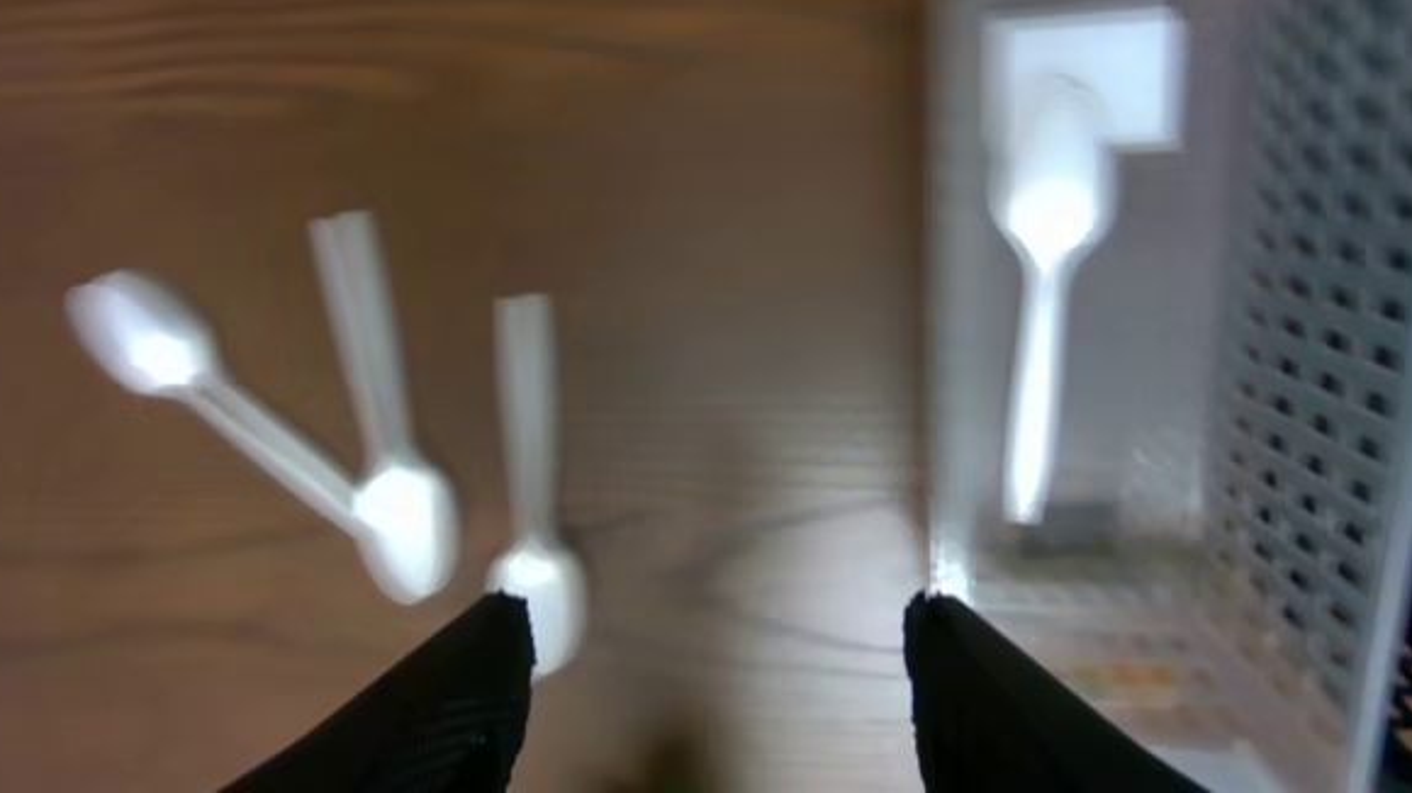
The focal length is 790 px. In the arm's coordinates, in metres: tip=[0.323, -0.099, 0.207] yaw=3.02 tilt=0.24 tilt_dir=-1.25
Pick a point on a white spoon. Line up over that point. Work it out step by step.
White spoon: at (144, 334)
Where the gripper would land: (767, 307)
Offset right in the image: about -0.275 m
Offset up in the image: about -0.020 m
Image right, in the arm's axes = (cos(yaw), sin(yaw)) = (cos(3.02), sin(3.02)) = (-0.993, 0.121)
Image up, in the arm's axes = (-sin(yaw), cos(yaw)) = (-0.121, -0.993)
Move = offset right * image right + offset up * image up = -0.275 * (-0.993, 0.121) + (-0.020) * (-0.121, -0.993) = (0.275, -0.013) m
Goal = tip + move = (0.323, -0.099) + (0.275, -0.013) = (0.598, -0.112) m
Length of the move = sqrt(0.275^2 + (-0.013)^2) = 0.275 m
Lined up before moving (within 0.02 m)? 0.275 >= 0.02, so no
